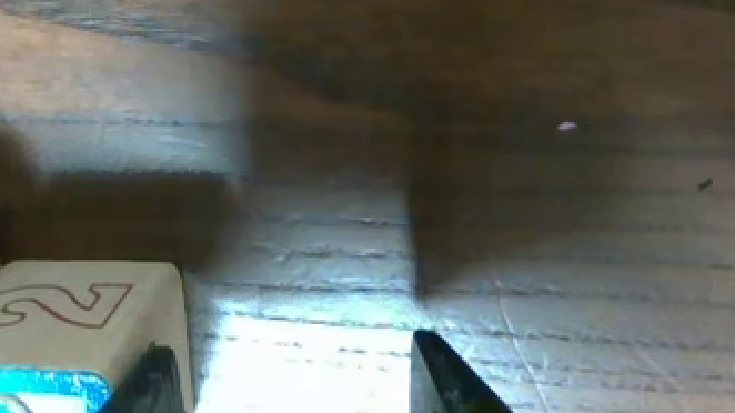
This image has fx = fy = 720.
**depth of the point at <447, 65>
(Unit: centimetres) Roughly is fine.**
about 10 centimetres

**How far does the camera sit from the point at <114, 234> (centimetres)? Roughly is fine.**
about 11 centimetres

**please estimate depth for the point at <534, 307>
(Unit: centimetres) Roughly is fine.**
about 11 centimetres

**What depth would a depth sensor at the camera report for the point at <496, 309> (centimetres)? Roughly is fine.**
about 11 centimetres

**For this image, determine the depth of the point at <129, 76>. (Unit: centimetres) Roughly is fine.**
about 10 centimetres

